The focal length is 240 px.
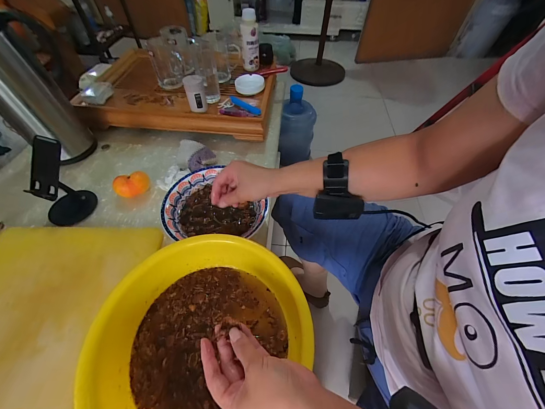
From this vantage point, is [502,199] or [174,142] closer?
[502,199]

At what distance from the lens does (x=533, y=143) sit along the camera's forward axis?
0.182 metres

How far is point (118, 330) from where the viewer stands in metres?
0.327

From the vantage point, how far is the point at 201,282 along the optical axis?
40.7 cm

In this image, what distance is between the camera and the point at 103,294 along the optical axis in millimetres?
402

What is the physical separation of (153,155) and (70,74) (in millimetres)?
1016

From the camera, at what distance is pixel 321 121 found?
1.708 metres

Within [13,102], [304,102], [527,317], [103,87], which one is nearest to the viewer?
[527,317]

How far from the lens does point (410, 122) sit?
5.341 ft

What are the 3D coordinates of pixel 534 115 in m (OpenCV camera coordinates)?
(0.218, -0.074, 0.197)

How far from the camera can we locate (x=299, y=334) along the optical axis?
0.322 m

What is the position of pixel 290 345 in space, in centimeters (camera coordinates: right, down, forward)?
(2.6, 19.6, 33.1)

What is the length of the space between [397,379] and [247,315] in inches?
8.71

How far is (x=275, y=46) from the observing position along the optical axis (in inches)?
76.50

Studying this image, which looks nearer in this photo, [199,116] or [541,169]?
[541,169]

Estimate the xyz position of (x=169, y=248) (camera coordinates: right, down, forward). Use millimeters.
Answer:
(-160, 68, 368)

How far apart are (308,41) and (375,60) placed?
0.715m

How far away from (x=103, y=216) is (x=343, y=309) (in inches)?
30.36

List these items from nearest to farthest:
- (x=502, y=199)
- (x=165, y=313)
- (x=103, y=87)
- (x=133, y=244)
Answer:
(x=502, y=199) → (x=165, y=313) → (x=133, y=244) → (x=103, y=87)

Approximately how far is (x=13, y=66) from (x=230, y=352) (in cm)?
68.9

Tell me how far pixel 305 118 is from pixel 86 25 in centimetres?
124.0

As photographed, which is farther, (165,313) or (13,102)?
(13,102)

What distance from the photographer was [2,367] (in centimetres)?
35.1
